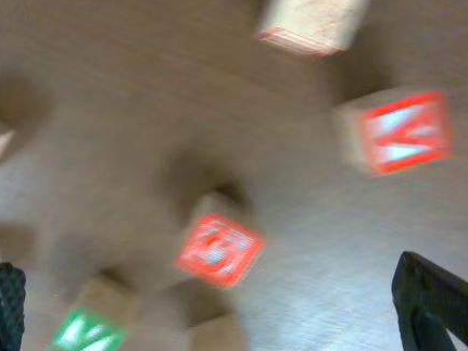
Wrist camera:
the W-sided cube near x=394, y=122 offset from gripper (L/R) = Right 8.5 cm.
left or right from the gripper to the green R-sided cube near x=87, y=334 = Left.
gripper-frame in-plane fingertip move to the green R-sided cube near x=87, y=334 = Left 5.8 cm, down 9.3 cm.
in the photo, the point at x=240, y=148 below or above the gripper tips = Above.
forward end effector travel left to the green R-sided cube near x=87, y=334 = 5.3 cm.
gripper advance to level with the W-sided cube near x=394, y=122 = 7.1 cm.
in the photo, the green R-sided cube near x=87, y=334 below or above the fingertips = Below.
